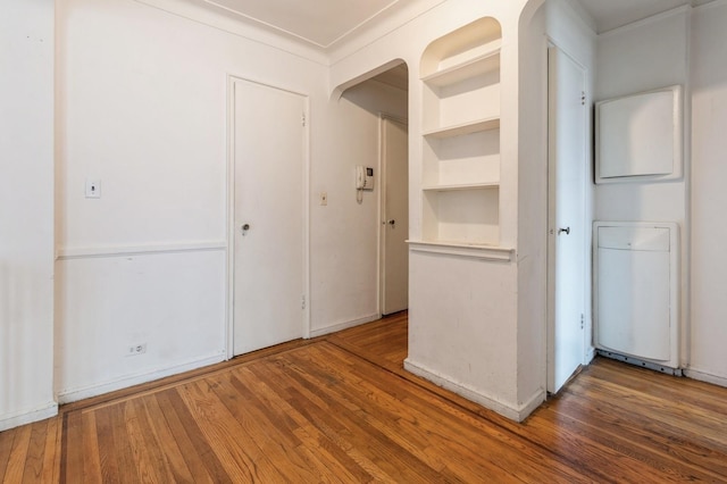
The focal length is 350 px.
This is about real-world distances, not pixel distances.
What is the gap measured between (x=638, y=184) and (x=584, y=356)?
1.27 meters

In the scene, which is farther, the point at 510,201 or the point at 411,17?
the point at 411,17

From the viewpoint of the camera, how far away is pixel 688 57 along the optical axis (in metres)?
2.28

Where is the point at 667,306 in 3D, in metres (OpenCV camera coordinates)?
(2.03, 0.43, 2.34)

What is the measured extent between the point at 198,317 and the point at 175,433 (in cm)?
88

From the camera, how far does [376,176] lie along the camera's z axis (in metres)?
3.55

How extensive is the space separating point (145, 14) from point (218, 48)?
45cm

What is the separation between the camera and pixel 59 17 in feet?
6.40

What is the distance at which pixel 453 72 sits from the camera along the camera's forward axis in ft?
7.07

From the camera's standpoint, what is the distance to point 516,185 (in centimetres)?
184

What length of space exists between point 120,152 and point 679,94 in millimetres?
3534

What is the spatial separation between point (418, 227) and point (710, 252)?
1863mm

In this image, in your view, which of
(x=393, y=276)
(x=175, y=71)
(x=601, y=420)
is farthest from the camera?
(x=393, y=276)

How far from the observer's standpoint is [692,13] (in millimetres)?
2273

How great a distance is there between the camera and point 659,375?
7.76ft

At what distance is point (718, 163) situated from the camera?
7.22 feet

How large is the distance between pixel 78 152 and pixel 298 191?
145 cm

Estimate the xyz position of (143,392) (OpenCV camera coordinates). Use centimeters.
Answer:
(-135, 92, 215)

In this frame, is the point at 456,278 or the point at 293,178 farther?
the point at 293,178

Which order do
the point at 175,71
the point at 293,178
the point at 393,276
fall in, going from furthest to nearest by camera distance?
the point at 393,276 → the point at 293,178 → the point at 175,71

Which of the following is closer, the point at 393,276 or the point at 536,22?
the point at 536,22

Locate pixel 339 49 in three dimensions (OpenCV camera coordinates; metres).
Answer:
(-0.21, -1.64, 2.98)

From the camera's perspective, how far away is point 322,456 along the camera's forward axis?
1592 millimetres
